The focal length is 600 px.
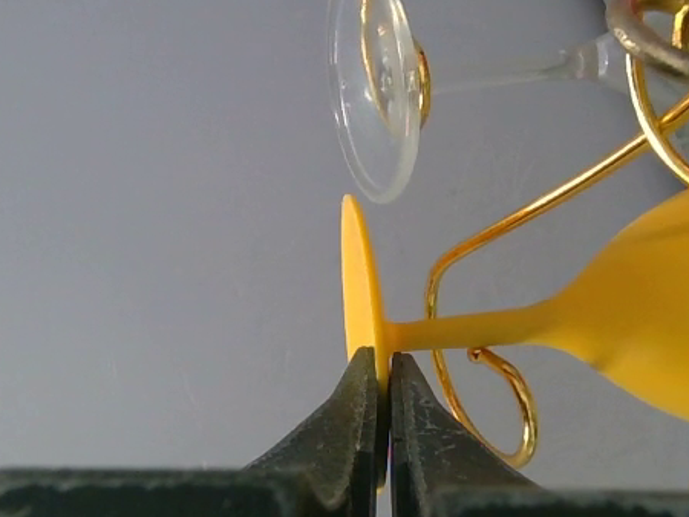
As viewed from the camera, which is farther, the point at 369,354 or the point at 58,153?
the point at 58,153

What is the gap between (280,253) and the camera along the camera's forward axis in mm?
412

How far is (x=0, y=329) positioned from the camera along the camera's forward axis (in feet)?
1.183

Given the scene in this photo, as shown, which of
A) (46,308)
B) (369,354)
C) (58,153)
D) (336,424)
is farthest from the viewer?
(58,153)

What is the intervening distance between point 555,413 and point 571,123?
25.4 centimetres

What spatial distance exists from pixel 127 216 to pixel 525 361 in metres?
0.289

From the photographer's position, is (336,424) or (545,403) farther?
(545,403)

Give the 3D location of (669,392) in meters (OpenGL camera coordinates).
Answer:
(0.081, -0.033, -0.142)

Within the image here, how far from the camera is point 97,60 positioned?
44.1cm

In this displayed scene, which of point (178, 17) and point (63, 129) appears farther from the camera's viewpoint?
point (178, 17)

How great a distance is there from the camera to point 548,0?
0.564 meters

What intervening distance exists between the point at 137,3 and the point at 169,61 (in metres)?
0.056

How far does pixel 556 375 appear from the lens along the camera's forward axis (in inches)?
16.49

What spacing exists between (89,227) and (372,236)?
186mm

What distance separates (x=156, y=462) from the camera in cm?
34.8

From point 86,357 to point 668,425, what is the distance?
1.319 feet

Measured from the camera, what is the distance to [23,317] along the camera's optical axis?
36.5 cm

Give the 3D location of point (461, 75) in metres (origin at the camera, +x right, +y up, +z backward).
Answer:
(0.100, 0.155, -0.506)

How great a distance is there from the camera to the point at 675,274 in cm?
13.7

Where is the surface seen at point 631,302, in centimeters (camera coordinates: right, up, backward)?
(7.0, -1.1, -14.0)

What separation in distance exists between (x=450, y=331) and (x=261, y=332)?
0.851ft

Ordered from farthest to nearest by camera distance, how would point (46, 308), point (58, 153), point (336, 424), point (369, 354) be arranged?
point (58, 153) > point (46, 308) > point (369, 354) > point (336, 424)

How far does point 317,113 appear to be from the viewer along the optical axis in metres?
0.461
